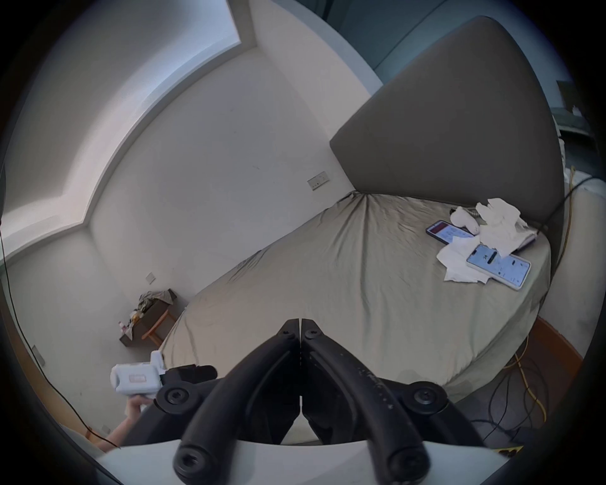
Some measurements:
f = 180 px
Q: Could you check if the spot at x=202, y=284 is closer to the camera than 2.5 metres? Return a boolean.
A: true
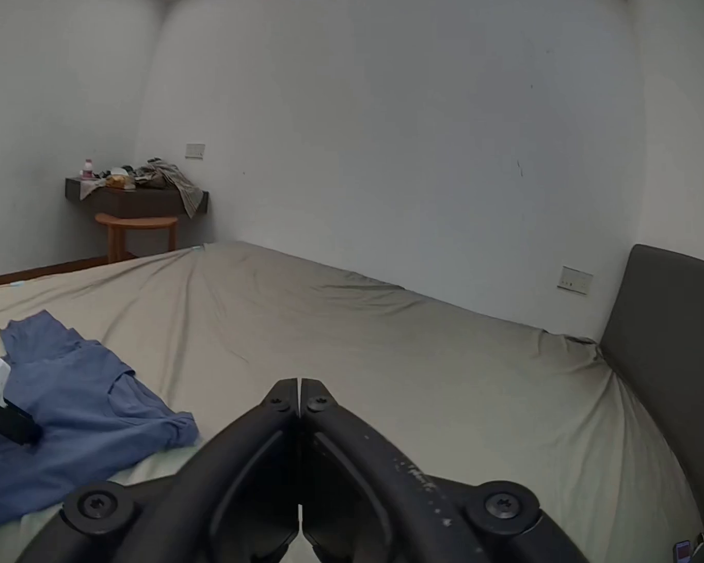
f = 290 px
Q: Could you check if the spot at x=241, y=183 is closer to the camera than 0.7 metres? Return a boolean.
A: false
